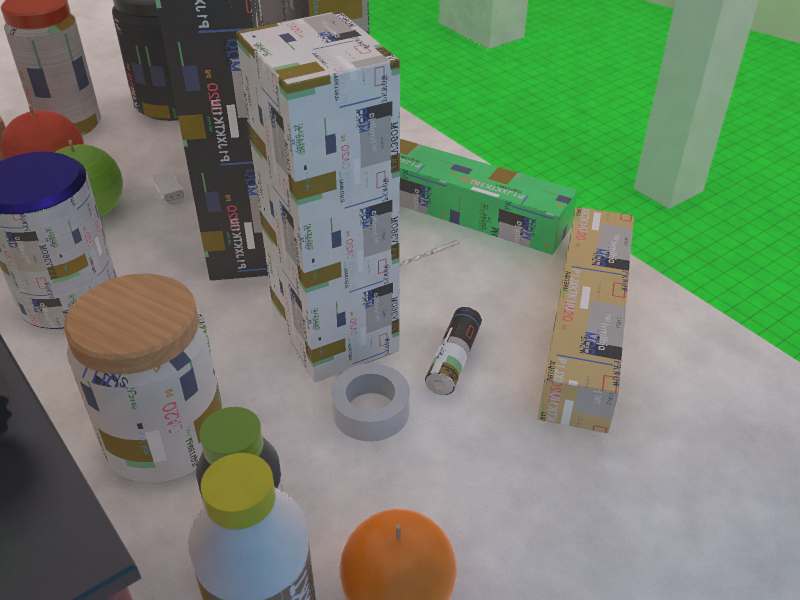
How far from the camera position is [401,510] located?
42.8cm

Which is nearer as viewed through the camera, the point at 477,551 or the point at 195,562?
the point at 195,562

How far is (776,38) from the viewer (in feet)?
9.73

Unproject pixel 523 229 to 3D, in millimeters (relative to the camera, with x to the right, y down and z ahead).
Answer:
(101, -57, 670)

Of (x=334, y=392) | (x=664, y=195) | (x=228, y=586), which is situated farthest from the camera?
(x=664, y=195)

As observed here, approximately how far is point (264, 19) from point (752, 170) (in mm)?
1862

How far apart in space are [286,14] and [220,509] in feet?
1.73

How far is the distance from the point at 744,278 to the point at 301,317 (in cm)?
165.2

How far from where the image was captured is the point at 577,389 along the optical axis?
20.12 inches

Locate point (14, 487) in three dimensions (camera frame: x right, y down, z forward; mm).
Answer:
(-117, 57, 250)

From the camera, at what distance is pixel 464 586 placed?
0.45m

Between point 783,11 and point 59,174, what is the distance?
3.00 metres

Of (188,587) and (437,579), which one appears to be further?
(188,587)

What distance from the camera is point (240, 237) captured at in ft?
2.04

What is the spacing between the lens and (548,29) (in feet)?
9.91

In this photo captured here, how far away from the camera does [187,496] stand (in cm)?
49.3

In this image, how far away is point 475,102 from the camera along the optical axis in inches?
102.08

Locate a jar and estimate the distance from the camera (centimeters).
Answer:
(51, 59), 75.2 centimeters
